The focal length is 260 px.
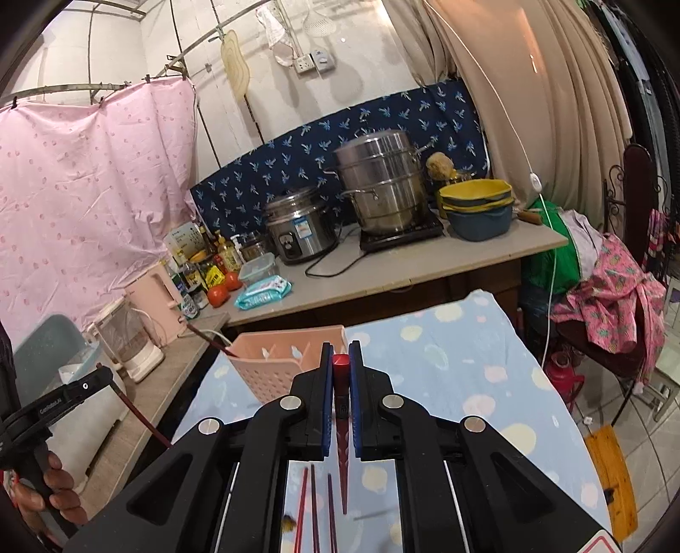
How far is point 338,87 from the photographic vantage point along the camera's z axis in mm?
986

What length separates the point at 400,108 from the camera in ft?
3.004

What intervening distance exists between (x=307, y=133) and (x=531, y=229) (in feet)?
3.147

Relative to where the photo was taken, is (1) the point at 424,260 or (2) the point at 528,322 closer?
(1) the point at 424,260

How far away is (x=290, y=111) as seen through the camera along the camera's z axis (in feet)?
3.474

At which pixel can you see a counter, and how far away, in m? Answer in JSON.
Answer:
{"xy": [382, 280], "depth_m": 0.686}

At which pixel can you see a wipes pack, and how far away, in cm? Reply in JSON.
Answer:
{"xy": [264, 291], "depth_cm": 79.6}

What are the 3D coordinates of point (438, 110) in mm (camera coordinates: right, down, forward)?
(403, -731, 869)

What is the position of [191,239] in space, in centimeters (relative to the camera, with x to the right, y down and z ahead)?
(-76.9, -23.7, 117.8)

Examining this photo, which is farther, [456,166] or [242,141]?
[242,141]

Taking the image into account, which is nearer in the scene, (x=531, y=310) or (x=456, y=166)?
(x=531, y=310)

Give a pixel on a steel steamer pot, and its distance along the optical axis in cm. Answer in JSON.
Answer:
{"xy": [382, 186], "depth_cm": 75.1}

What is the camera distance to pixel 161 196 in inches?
38.45

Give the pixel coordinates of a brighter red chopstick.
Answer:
(343, 467)

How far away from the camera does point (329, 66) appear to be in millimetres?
915

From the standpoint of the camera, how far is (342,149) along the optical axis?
0.751m

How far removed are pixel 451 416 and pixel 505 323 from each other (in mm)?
230

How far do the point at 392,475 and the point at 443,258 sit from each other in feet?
1.840

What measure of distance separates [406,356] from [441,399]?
0.121 m

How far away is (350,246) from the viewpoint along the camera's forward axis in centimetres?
100.3

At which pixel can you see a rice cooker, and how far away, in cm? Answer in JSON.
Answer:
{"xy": [297, 230], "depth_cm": 93.4}

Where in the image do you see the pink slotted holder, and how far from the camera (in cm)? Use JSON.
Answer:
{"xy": [272, 362], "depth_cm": 33.0}

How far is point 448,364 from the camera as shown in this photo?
1.330ft
